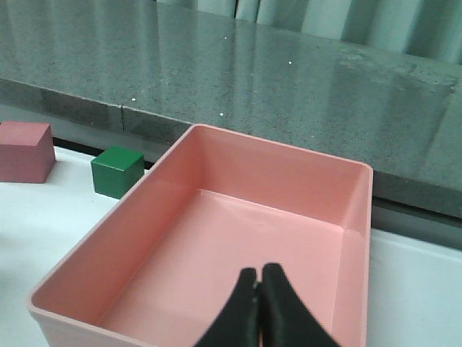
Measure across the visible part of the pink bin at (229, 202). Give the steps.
Physical size ~ 25.4 cm
Opposite edges: (67, 254), (368, 266)
Size in pixels = sqrt((368 - 67)**2 + (266 - 254)**2) = 301 px
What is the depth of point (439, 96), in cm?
79.4
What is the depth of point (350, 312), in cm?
35.5
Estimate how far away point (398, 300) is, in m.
0.463
